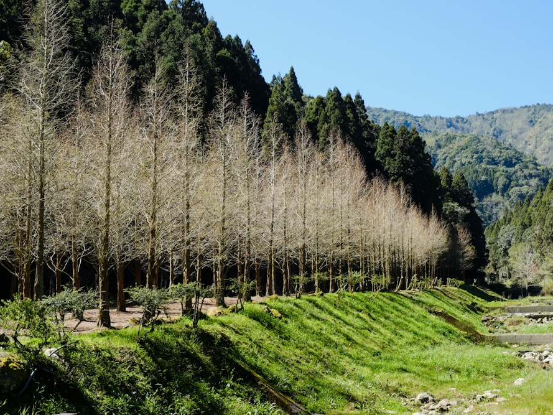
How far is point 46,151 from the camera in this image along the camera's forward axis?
1249 cm

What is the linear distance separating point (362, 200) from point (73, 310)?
31.0 m

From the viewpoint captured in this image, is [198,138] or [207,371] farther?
[198,138]

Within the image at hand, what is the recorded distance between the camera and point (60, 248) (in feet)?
79.8

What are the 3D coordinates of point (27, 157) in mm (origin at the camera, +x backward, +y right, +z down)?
(-13043, -6987, -1395)

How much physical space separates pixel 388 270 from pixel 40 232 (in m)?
36.4

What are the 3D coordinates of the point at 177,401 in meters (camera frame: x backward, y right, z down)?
(-10.70, -2.26, 4.42)

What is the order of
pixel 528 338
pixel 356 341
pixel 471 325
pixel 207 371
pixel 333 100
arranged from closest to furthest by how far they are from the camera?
pixel 207 371
pixel 356 341
pixel 528 338
pixel 471 325
pixel 333 100

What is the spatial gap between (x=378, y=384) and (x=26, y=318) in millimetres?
12092

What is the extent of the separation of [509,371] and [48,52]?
2146cm

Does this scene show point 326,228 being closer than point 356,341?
No

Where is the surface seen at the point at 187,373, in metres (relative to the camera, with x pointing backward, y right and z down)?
(-12.09, -2.29, 4.26)

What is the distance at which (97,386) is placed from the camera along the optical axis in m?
9.59

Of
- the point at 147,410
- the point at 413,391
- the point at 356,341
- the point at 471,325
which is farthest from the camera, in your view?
the point at 471,325

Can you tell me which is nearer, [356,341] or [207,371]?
[207,371]

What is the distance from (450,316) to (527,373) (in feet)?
53.5

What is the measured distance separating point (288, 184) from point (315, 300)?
886 centimetres

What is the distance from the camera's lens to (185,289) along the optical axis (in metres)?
13.6

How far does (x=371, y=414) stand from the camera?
13708mm

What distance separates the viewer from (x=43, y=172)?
1204 centimetres

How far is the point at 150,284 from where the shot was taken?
53.8 ft

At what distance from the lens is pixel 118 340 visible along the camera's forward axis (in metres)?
11.8

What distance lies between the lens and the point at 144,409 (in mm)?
9807
